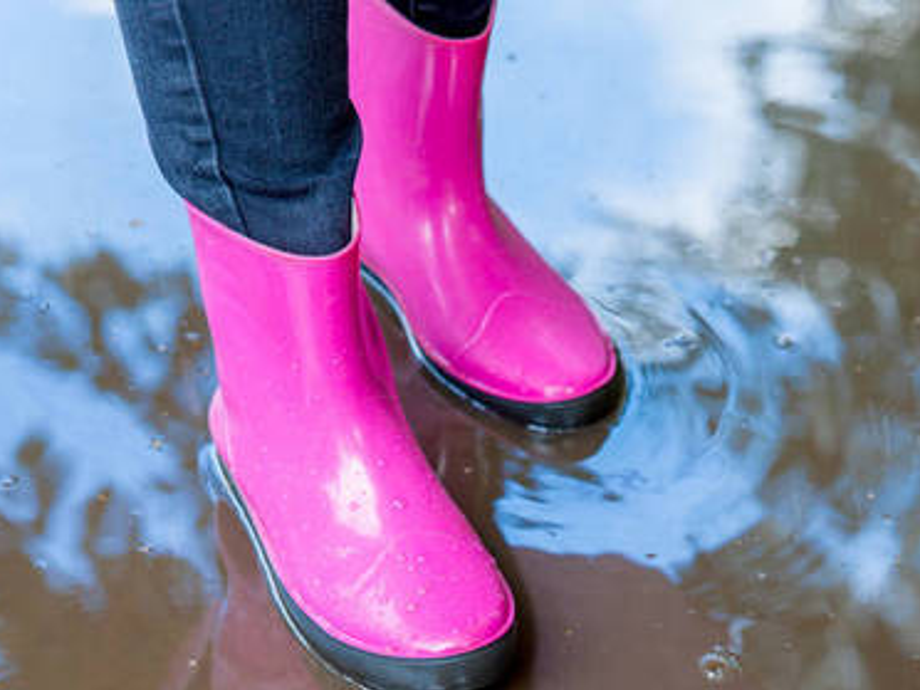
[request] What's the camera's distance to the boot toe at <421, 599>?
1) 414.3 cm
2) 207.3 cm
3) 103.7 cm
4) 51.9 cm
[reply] 3
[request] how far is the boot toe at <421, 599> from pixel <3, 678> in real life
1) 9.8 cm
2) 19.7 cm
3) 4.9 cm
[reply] 2
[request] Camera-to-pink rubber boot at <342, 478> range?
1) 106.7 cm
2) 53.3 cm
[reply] 1
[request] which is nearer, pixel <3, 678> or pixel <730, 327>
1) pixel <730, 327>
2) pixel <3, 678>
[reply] 2
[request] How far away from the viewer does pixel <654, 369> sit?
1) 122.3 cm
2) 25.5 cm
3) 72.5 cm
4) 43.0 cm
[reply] 1
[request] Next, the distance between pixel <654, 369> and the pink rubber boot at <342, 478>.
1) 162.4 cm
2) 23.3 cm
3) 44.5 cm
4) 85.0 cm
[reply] 2
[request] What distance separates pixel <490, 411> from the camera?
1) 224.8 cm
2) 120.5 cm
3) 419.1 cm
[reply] 2
